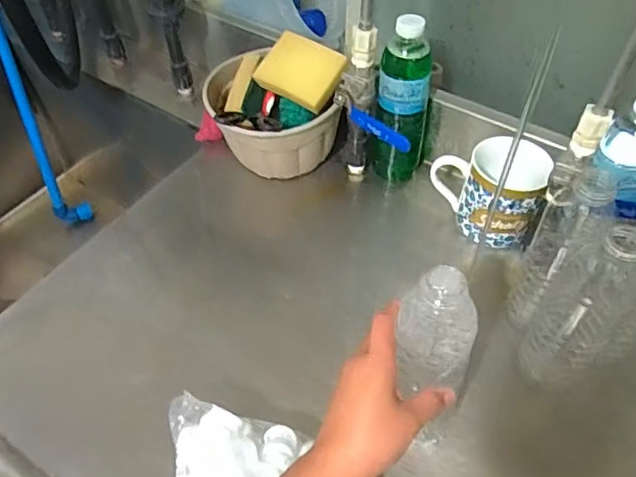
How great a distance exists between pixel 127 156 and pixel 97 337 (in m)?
0.647

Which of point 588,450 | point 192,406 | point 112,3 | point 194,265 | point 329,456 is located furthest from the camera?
point 112,3

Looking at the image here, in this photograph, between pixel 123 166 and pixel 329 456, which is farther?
pixel 123 166

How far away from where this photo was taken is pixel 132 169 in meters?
1.209

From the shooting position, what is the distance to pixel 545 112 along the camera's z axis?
0.743m

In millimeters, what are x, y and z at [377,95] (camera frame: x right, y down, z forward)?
(70, -170, 667)

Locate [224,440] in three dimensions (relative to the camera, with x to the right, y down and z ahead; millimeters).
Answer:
(-80, 172, 480)

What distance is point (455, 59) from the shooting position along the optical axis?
750mm

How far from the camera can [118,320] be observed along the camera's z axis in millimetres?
657

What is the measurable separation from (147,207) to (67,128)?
595mm

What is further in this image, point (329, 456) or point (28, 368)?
point (28, 368)

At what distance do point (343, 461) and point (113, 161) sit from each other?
1028mm

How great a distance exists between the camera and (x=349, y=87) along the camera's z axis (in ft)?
2.114

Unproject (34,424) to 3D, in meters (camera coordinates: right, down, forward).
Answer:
(-0.285, 0.187, 0.562)

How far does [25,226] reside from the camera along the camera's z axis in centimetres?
117.6

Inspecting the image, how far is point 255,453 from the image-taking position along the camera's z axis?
472 millimetres

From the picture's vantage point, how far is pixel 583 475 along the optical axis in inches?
21.78

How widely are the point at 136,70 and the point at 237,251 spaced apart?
1.457 ft

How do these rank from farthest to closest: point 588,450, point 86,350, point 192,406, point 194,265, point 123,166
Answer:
point 123,166 > point 194,265 > point 86,350 > point 588,450 > point 192,406

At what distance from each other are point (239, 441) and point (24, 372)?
27.1 centimetres

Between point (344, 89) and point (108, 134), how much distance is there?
79.0cm

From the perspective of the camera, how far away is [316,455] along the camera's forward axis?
402mm

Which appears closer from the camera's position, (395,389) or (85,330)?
(395,389)
